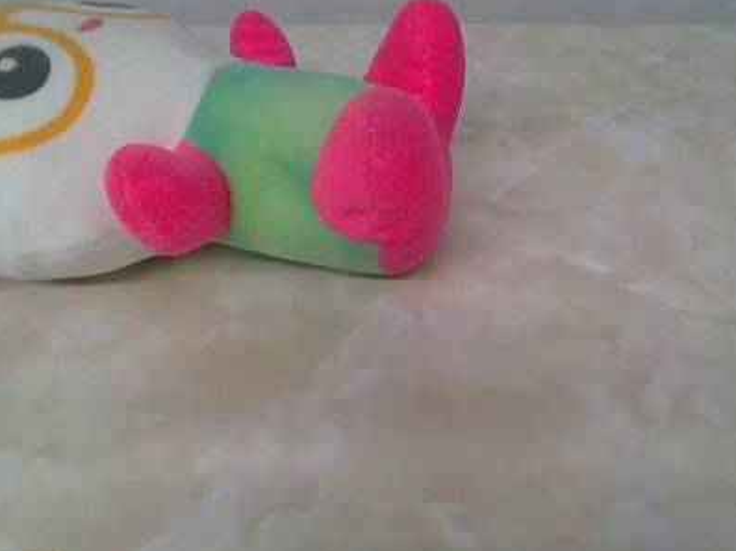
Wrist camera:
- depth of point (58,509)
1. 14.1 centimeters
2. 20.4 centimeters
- 2
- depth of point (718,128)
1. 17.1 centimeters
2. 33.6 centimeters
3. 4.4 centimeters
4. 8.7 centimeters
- 2
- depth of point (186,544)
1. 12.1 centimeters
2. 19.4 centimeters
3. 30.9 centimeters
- 2
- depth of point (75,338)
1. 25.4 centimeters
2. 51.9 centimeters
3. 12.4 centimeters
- 1
